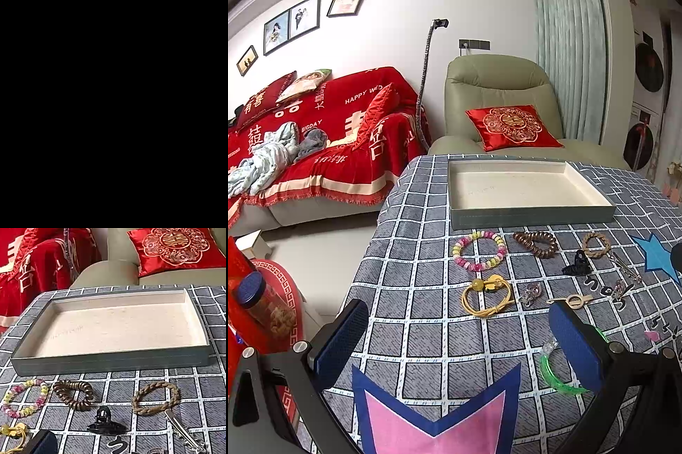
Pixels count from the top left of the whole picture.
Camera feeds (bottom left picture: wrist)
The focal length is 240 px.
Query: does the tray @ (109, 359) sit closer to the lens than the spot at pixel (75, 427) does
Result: No.
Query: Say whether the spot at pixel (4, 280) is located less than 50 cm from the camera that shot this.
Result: No.
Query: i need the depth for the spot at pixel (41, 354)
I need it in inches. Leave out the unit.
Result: 15.7
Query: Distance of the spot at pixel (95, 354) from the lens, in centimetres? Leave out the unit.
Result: 31.9
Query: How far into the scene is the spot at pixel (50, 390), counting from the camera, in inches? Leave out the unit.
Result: 12.7
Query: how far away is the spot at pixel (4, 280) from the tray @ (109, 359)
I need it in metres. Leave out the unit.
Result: 1.092
